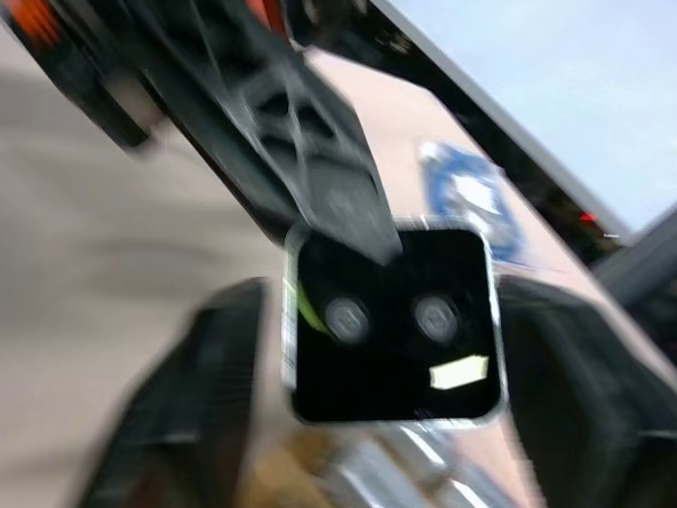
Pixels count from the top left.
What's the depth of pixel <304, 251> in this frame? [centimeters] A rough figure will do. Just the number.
9

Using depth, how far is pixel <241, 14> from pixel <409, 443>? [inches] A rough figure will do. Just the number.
8

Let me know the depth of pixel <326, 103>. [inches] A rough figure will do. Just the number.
4

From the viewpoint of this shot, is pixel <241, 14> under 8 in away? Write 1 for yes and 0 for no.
1

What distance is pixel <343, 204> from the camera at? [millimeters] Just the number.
93

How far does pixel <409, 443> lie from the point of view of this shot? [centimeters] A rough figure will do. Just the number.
22

